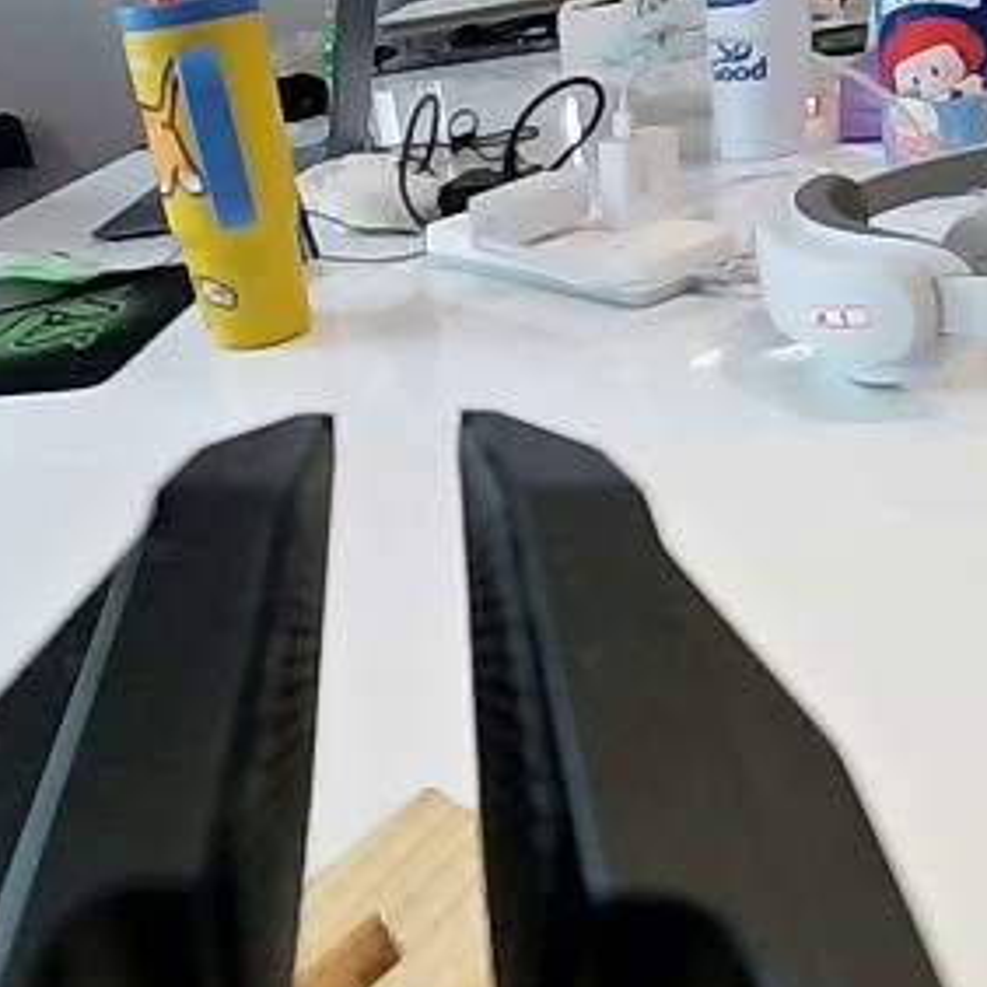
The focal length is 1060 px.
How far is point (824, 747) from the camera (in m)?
0.063
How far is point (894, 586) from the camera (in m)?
0.331
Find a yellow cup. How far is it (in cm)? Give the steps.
Position in the image: (197, 54)
Endpoints: (187, 3), (260, 345)
Size in pixels = √((260 − 187)² + (345 − 3)²) = 350 px
Real size ≈ 20.2 cm
Distance from the camera = focal length × real size / size in pixels = 1060 × 20.2 / 350 = 61.2 cm
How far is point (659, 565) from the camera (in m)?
0.072
